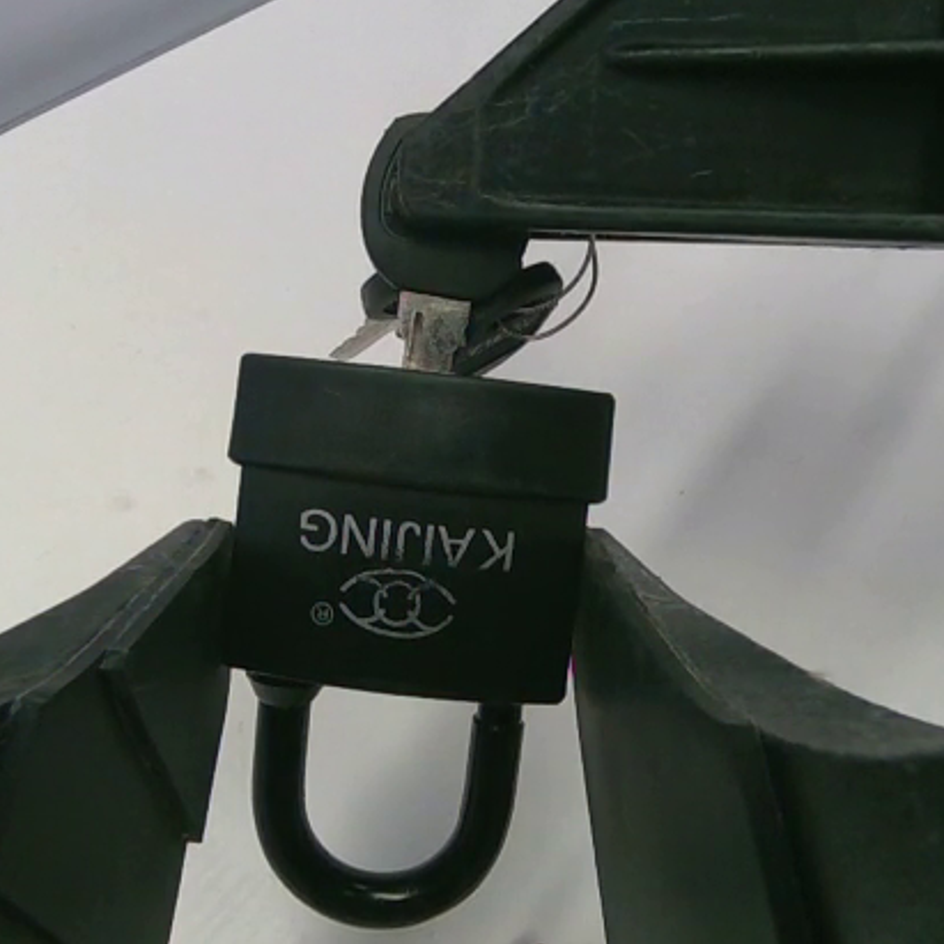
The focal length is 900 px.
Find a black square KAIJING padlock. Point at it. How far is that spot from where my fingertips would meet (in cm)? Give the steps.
Where the fingertips would meet: pixel (402, 536), depth ≈ 15.0 cm
Black square KAIJING padlock: pixel (407, 556), depth ≈ 13.4 cm
Forward = object depth - fingertip depth = 13.4 - 15.0 = -1.6 cm
Right of the fingertips ≈ 0.1 cm
Down from the fingertips ≈ 0.1 cm
Straight-line distance = √(forward² + right² + down²) = √((-1.6)² + 0.1² + 0.1²) = 1.6 cm
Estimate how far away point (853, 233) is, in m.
0.12
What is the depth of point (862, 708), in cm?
7.7
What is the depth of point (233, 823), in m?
0.26
